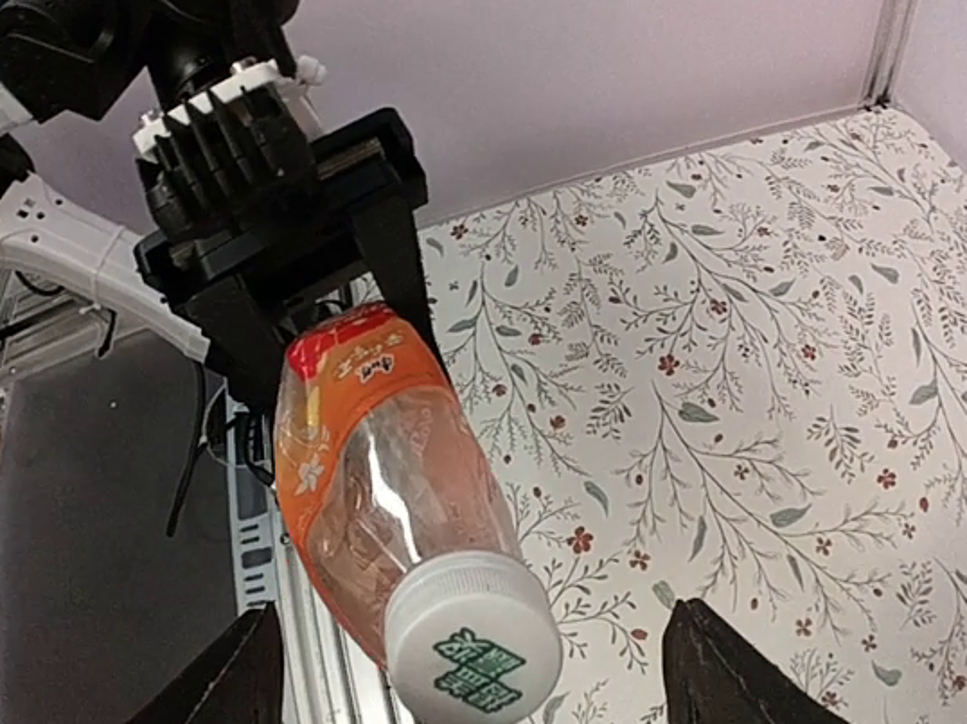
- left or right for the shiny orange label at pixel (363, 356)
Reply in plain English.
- Relative to the end effector, the shiny orange label at pixel (363, 356) falls on the left.
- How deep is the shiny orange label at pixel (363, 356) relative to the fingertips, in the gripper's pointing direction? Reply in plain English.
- Measured along the approach axis, the fingertips are short of the shiny orange label at pixel (363, 356) by 72 millimeters.
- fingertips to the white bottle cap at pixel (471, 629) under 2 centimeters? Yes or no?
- Yes.
